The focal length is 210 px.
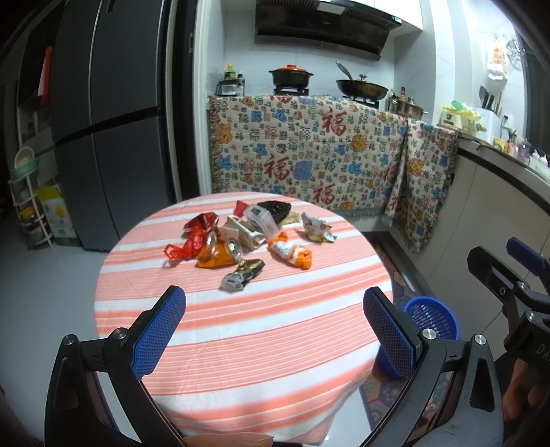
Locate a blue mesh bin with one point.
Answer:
[431,318]

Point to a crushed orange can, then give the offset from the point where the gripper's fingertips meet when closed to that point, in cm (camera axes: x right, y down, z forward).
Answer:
[220, 253], offset (-10.6, 2.0, 28.9)

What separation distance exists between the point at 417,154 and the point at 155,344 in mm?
1156

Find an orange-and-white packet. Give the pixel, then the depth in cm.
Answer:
(290,253), 43.0 cm

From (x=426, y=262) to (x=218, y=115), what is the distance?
1.210 meters

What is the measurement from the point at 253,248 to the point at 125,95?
919mm

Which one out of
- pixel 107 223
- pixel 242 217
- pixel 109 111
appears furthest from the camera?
pixel 107 223

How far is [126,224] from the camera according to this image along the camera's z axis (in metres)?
1.032

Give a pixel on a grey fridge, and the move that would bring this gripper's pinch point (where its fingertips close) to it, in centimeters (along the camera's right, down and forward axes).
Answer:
(113,121), offset (-76.7, -54.2, 57.7)

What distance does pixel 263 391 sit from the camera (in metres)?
0.224

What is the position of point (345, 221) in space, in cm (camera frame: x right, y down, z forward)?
(21.9, -1.4, 61.1)

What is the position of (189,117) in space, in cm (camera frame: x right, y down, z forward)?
(-34.2, -44.7, 73.8)

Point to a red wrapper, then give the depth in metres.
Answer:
[194, 238], 0.442 metres

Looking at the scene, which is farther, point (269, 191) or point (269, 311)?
point (269, 191)

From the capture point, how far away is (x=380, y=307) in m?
0.084

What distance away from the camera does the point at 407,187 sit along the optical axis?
92.0 cm

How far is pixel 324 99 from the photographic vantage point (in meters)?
0.791

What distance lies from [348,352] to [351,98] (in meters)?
1.313

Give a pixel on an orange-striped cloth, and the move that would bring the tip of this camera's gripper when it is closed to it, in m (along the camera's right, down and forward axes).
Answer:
(240,330), offset (-0.051, 0.134, 0.180)

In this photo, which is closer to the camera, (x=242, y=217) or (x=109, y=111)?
(x=242, y=217)

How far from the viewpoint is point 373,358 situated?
26.1 centimetres

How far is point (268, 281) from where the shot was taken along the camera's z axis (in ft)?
1.331

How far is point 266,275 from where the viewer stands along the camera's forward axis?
419mm
